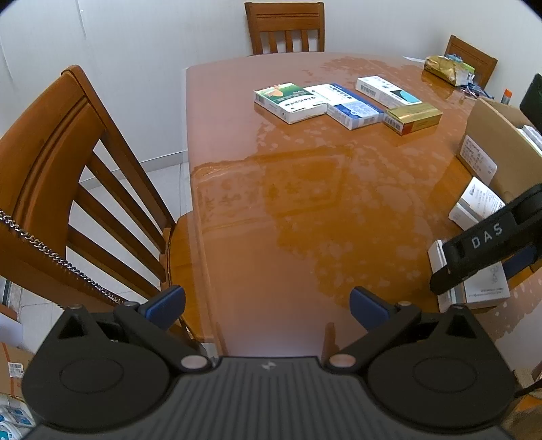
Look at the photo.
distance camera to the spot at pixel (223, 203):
0.23 m
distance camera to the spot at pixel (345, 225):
0.22 m
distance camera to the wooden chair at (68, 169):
0.26 m
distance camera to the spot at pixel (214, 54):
0.88 m
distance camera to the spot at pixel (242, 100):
0.36 m
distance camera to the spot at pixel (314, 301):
0.18 m
